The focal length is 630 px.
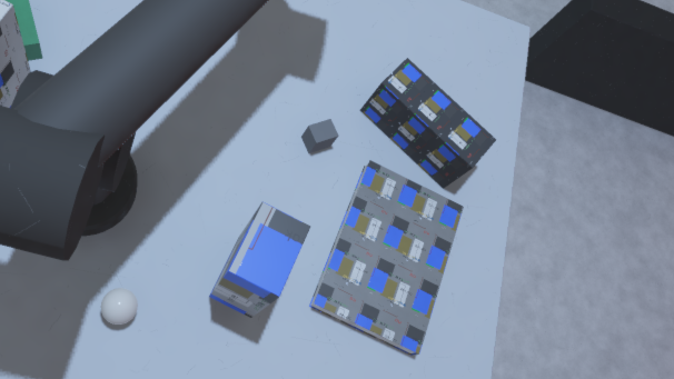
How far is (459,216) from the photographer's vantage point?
930 millimetres

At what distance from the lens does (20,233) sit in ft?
1.410

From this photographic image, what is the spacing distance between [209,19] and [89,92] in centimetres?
13.0

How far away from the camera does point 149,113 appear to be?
0.516m

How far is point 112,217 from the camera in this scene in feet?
2.509

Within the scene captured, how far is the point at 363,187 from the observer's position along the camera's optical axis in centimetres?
89.7

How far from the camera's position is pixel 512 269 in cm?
205.8

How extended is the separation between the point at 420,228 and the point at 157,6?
51.3 centimetres

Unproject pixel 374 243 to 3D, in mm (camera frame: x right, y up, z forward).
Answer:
(50, -74, 874)

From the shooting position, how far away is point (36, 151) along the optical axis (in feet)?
1.396

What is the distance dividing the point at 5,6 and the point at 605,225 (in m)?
2.050

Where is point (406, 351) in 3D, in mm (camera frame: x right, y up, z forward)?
(91, -215, 864)

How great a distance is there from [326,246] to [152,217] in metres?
0.238

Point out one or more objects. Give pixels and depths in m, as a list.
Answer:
- block (319, 136): 0.883 m
- ball (119, 306): 0.727 m

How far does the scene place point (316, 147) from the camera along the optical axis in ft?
2.949
